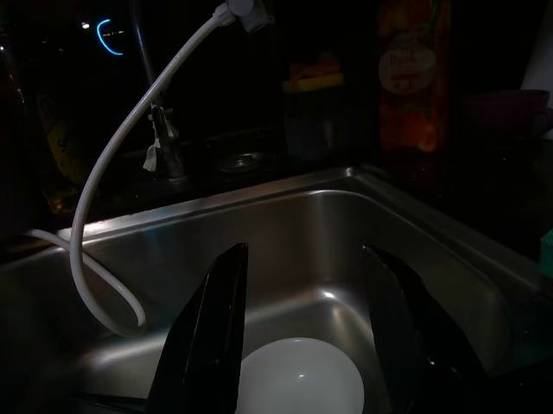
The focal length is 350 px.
which nearer the bowl seen at x=298, y=386 vs pixel x=320, y=328 = the bowl seen at x=298, y=386
distance from the bowl seen at x=298, y=386 to pixel x=320, y=328 = 0.099 metres
pixel x=418, y=71 → pixel x=455, y=272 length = 0.268 metres
pixel x=416, y=29 depth (from camera) = 0.433 metres
pixel x=418, y=71 distance from lens = 0.447 metres
depth to pixel x=455, y=272 = 0.313 metres
pixel x=421, y=170 depth (from camera) = 0.438 metres
